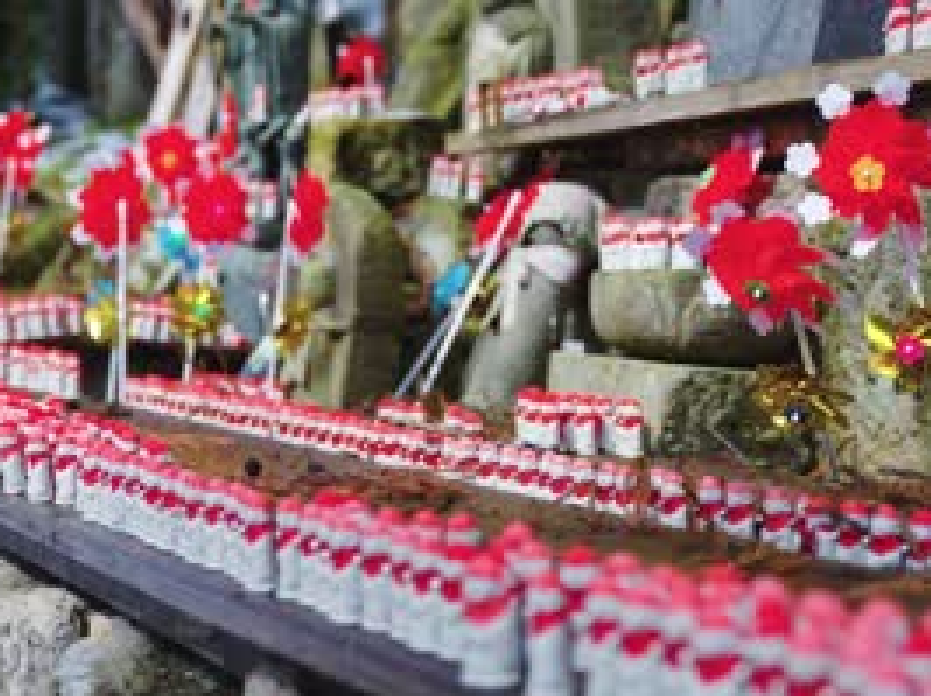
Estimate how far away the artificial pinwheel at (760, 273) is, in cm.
384.8
